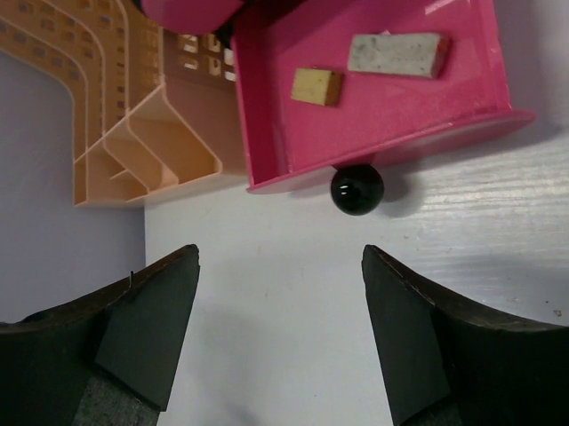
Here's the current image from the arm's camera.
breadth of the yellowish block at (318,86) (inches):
1
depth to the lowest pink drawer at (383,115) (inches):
8
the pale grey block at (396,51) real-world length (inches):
2
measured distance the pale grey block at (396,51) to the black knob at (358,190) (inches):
3
